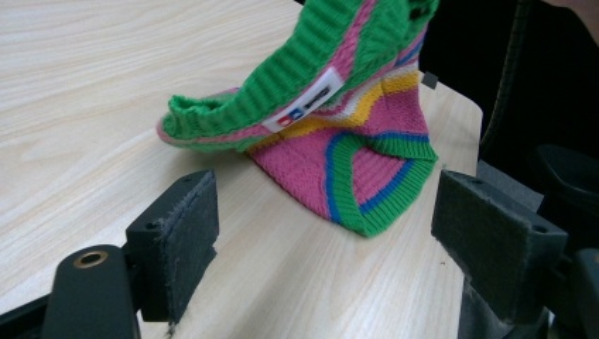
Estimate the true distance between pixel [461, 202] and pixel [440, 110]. 338 millimeters
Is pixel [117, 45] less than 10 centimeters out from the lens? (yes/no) No
